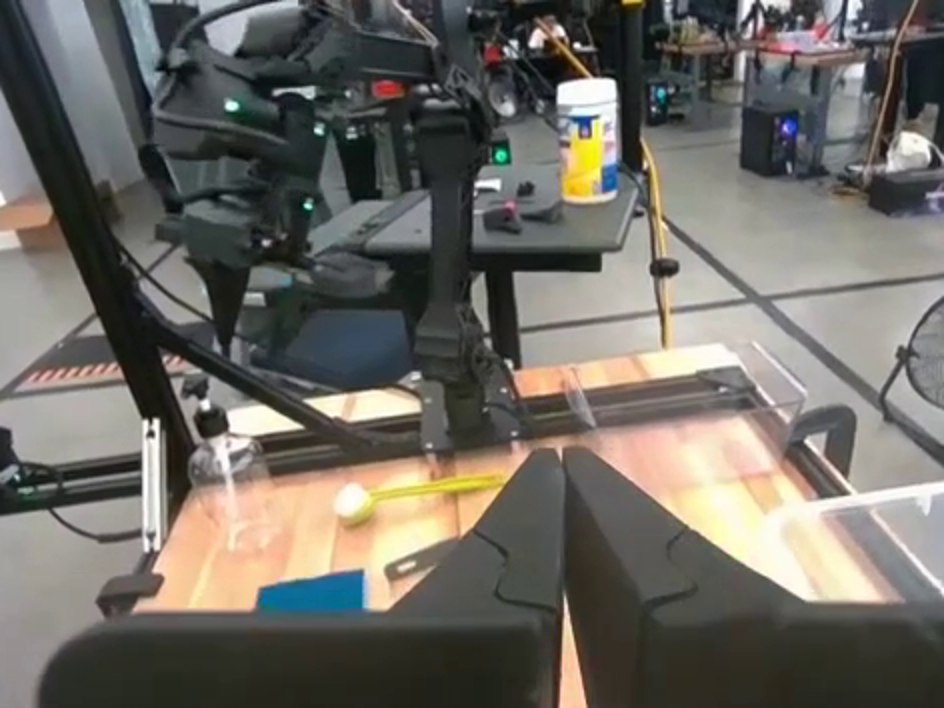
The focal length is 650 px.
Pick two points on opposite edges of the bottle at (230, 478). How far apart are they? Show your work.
Real span ≈ 20.4 cm
Endpoints: (196, 376), (254, 549)
Span in pixels = √((254 − 196)² + (549 − 376)²) = 182 px
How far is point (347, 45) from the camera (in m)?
0.502
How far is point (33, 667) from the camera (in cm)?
162.5
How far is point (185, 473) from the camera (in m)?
0.803
